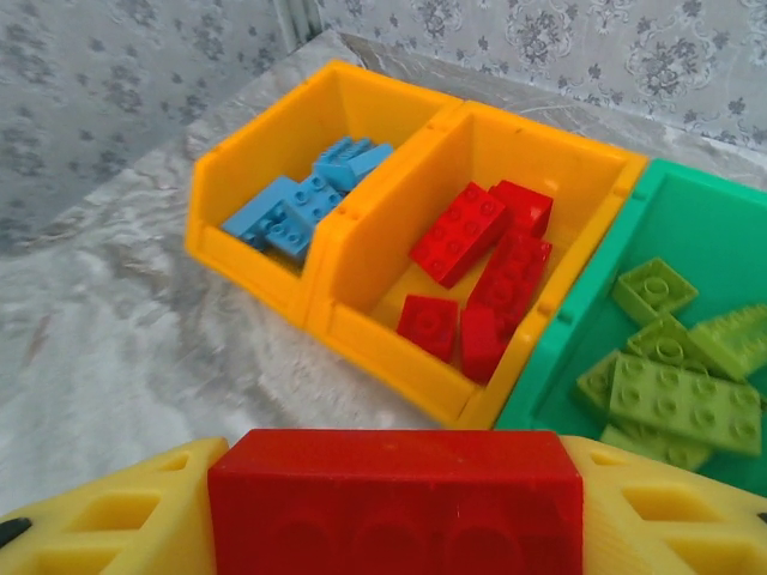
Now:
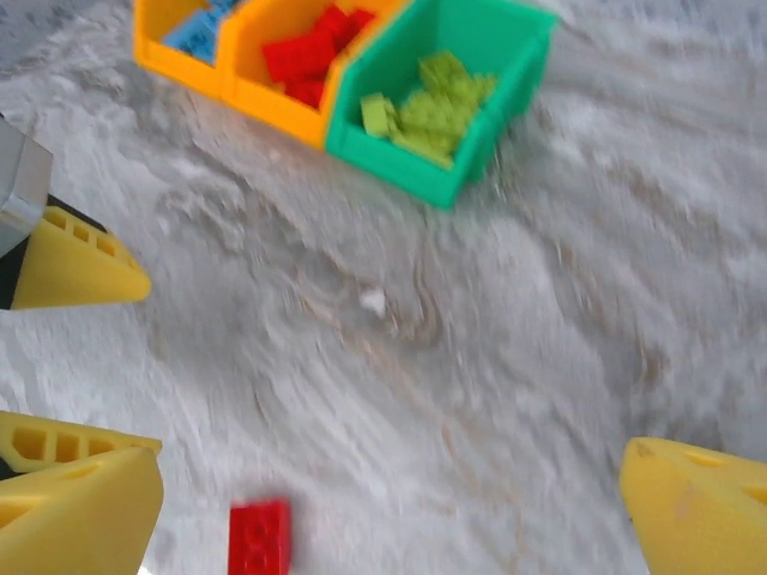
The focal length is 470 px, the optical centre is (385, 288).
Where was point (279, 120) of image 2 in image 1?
[403, 382]
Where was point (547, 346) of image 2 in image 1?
out of view
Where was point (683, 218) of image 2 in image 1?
out of view
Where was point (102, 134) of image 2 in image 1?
[130, 354]
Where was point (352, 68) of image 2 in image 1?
[551, 336]
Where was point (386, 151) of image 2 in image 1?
hidden
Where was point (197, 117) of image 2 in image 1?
[265, 335]
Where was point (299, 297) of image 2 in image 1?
out of view
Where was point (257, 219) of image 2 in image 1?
hidden
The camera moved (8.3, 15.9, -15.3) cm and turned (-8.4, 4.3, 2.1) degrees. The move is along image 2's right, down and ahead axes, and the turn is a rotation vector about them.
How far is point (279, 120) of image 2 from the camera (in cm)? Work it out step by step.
Same point in image 1: (403, 382)
Lens distortion: small
Without the rotation = (403, 382) rotated by (8.4, -4.3, -2.1) degrees = (370, 312)
Parallax in y = 312 - 120 = 192 px
Pixels from centre = 312 - 288 = 24 px
Depth = (focal length * move down - pixels from centre * move ahead) / parallax = (470 * 15.9 - 24 * (-15.3)) / 192 = (7473 - (-367.2)) / 192 = 7840.2 / 192 = 40.8 cm
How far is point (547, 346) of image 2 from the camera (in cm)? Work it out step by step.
Same point in image 1: out of view, so can't triangulate
Estimated depth ≈ 33.2 cm
